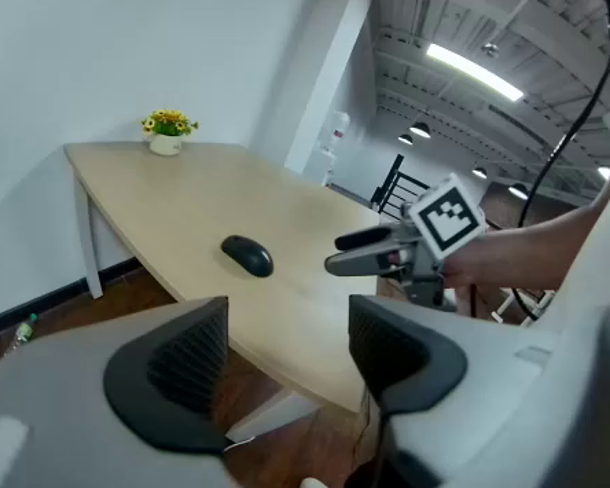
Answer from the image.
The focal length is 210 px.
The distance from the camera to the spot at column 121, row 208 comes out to 345 millimeters.
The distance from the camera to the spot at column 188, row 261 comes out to 340 millimeters.
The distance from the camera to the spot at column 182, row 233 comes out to 386 millimeters.
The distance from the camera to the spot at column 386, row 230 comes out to 294 millimeters.
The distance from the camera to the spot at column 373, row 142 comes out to 4754 millimeters.
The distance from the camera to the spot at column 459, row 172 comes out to 4455 millimeters.
